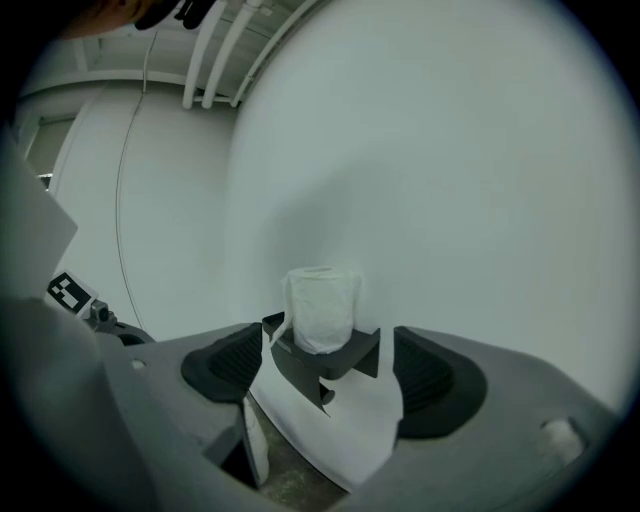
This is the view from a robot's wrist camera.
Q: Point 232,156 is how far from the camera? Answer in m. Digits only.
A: 0.903
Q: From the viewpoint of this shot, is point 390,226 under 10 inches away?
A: Yes.
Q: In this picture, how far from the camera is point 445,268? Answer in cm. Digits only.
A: 13.6
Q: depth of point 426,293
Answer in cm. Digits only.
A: 15.0
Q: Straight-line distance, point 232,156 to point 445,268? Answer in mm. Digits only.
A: 1314
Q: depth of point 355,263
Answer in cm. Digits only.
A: 22.0
